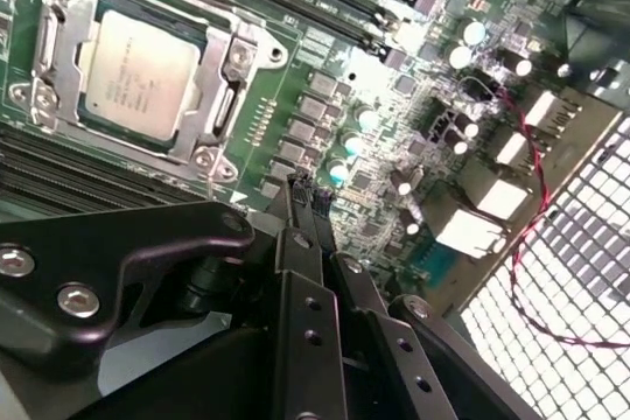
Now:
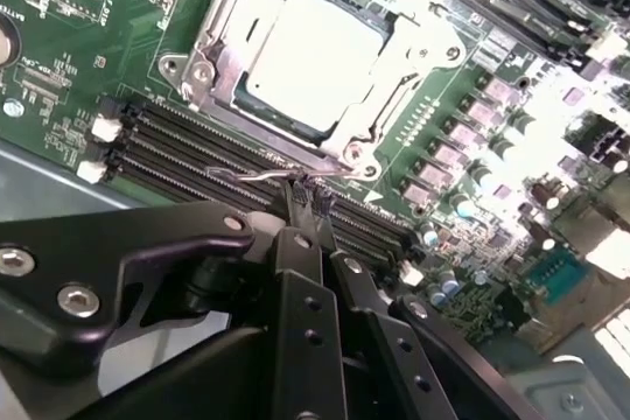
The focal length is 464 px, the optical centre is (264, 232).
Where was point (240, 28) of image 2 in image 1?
[68, 53]
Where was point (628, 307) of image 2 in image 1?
[484, 285]
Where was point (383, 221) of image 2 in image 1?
hidden
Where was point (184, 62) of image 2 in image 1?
[30, 89]
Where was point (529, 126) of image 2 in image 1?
[366, 116]
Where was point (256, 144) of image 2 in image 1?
[115, 157]
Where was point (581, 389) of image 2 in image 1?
hidden
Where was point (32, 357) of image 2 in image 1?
on the gripper
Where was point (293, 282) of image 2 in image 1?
on the gripper
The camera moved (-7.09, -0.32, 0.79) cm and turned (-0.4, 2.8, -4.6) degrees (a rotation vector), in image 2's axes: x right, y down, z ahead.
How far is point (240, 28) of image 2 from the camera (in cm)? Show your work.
Same point in image 1: (68, 53)
Lens distortion: small
Corrected for the turn = (68, 53) rotated by (0.4, -2.8, 4.6) degrees = (56, 29)
Shift in x = 56 - 240 = -184 px
Pixels from centre = 56 - 264 = -208 px
Depth = (focal length * move right - pixels from centre * move ahead) / shift = (464 * (-7.09) - (-208) * 0.79) / (-184) = (-3289.76 - (-164.32)) / (-184) = -3125.44 / (-184) = 17.0 cm
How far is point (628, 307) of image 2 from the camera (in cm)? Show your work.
Same point in image 1: (484, 285)
Lens distortion: small
Corrected for the turn = (484, 285) rotated by (0.4, -2.8, 4.6) degrees = (452, 297)
Shift in x = 452 - 628 = -176 px
Pixels from centre = 452 - 264 = 188 px
Depth = (focal length * move right - pixels from centre * move ahead) / shift = (464 * (-7.09) - 188 * 0.79) / (-176) = (-3289.76 - 148.52) / (-176) = -3438.28 / (-176) = 19.5 cm
